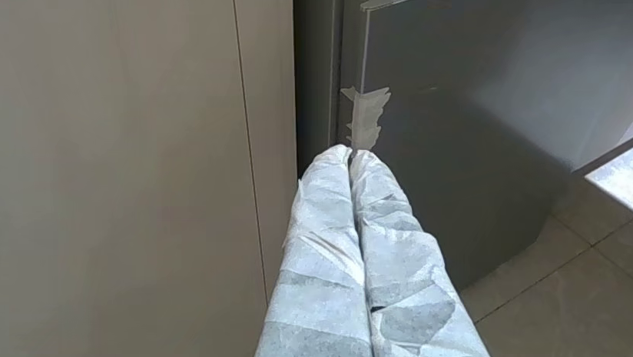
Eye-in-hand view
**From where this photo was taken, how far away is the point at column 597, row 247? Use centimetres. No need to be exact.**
126 cm

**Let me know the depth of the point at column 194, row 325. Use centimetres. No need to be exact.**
81 cm

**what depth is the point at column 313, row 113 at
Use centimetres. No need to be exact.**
65 cm

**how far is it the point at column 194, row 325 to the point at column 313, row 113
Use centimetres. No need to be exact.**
41 cm

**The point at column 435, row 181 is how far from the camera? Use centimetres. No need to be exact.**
76 cm

